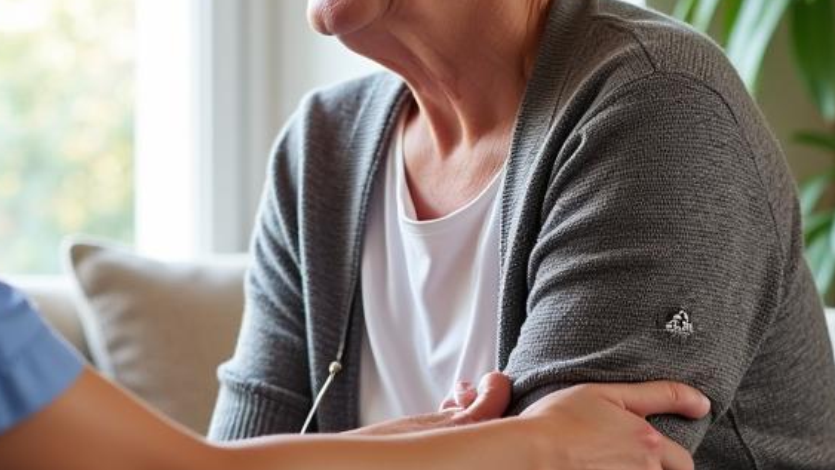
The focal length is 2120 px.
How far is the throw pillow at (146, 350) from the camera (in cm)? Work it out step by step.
Endpoints: (203, 259), (203, 433)
Real size ≈ 25.3 cm
Size in pixels = 433 − 259 = 174 px
Depth = focal length × real size / size in pixels = 2120 × 25.3 / 174 = 308.3 cm
